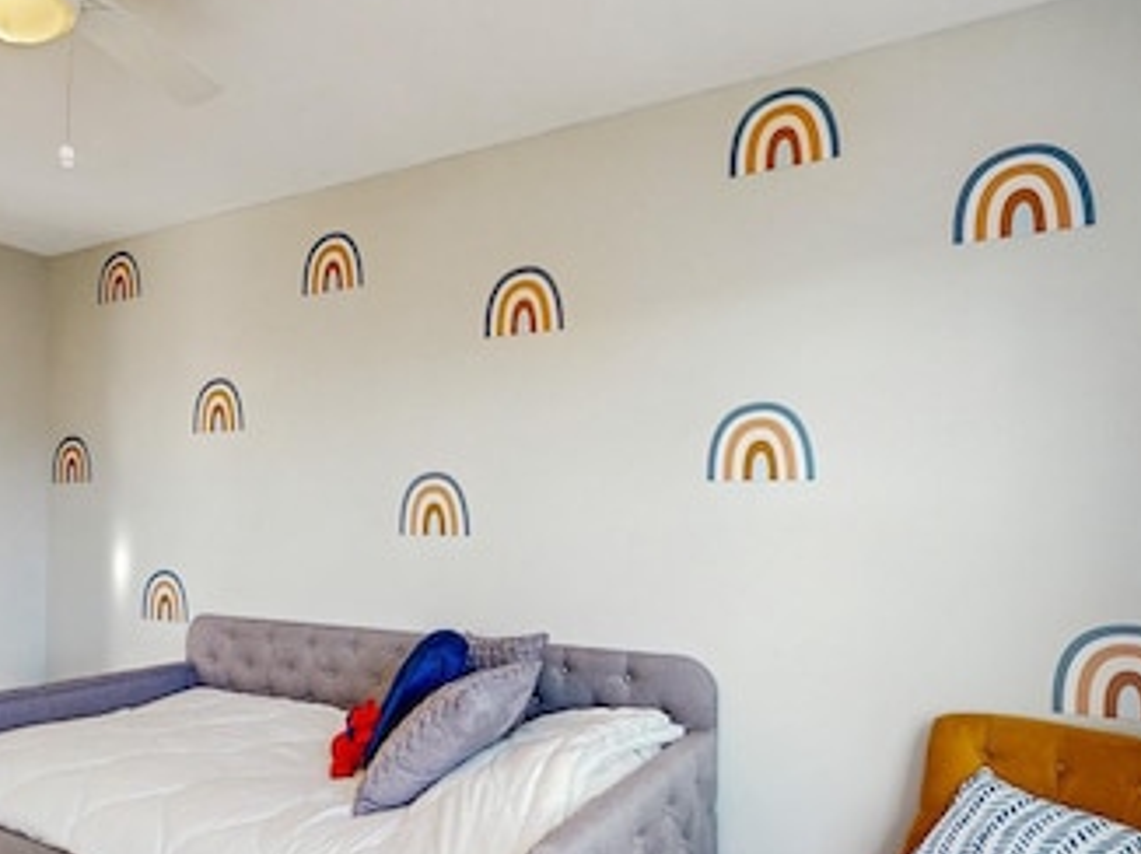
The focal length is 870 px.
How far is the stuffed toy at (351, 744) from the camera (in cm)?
240.4
